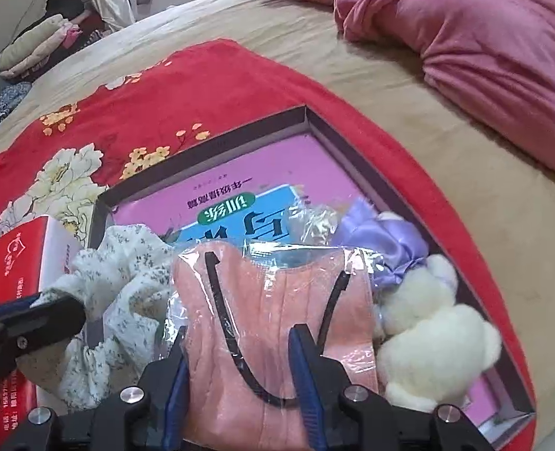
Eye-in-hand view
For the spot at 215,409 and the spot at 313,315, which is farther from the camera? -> spot at 313,315
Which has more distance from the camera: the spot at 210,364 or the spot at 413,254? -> spot at 413,254
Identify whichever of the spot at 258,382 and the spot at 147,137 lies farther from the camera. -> spot at 147,137
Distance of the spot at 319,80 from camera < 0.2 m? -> No
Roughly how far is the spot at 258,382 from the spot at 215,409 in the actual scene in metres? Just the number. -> 0.018
